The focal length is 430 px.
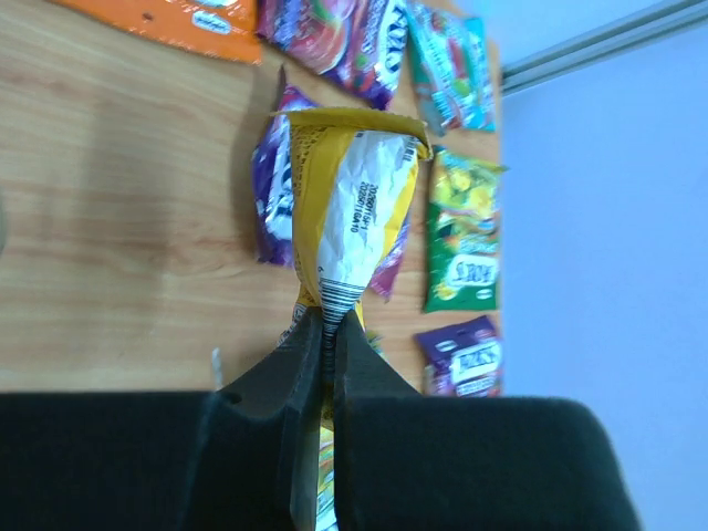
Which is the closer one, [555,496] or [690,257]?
[555,496]

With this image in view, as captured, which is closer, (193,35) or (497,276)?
(193,35)

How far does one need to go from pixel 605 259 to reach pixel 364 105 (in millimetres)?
354

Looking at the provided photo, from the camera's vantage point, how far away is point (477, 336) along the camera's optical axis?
461 mm

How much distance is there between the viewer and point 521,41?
567 mm

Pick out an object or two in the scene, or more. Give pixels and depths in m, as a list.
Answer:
- yellow packet [352,199]: 0.124 m

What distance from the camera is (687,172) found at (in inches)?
18.58

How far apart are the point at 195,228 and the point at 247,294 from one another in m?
0.056

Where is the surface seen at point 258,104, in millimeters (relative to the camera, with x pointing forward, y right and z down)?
(307, -66, -113)

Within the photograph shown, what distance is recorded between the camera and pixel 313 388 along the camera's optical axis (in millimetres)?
87

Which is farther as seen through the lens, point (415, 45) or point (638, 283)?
point (638, 283)

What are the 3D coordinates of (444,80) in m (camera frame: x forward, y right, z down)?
(0.434, 0.094, -0.185)

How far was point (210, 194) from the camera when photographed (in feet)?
0.910

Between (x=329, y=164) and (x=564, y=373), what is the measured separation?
52.2 cm

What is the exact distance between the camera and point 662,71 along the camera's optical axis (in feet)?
1.640

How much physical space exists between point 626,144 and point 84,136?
564mm

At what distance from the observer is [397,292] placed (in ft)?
1.318

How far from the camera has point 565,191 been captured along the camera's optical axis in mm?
562
